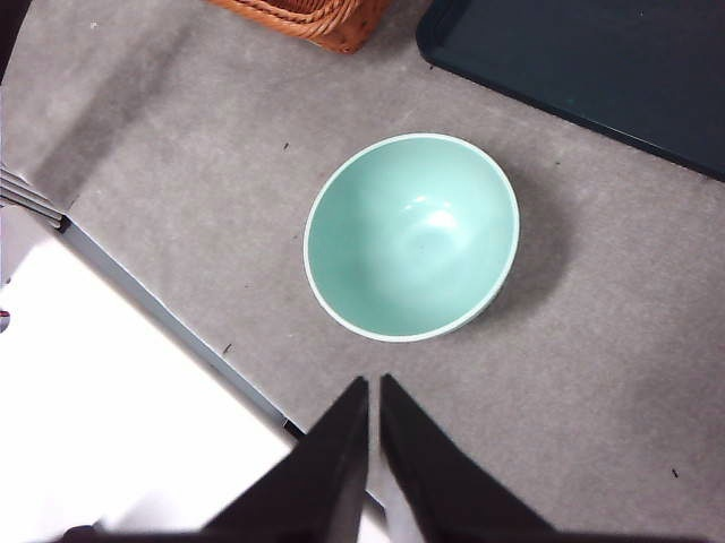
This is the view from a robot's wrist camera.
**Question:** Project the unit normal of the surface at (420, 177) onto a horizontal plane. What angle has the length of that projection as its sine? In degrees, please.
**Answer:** 60

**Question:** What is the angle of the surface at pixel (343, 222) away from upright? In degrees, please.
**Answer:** 27

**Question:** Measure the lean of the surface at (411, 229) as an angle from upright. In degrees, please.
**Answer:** 77

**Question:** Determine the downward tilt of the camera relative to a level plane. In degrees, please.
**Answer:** 63

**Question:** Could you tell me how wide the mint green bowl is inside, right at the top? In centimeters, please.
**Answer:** 11.7

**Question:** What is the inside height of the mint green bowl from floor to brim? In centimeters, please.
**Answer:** 4.7

